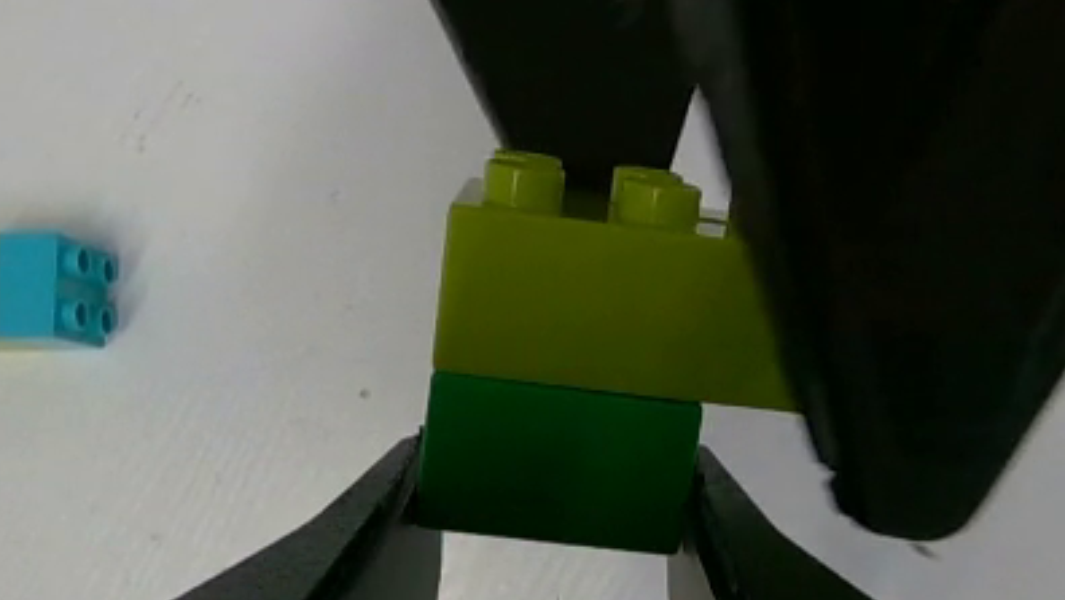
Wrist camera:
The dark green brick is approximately 19 millimetres in width.
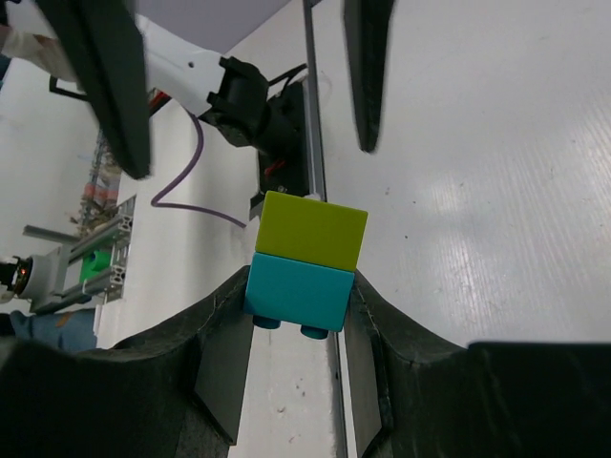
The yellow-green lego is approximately 19 millimetres in width.
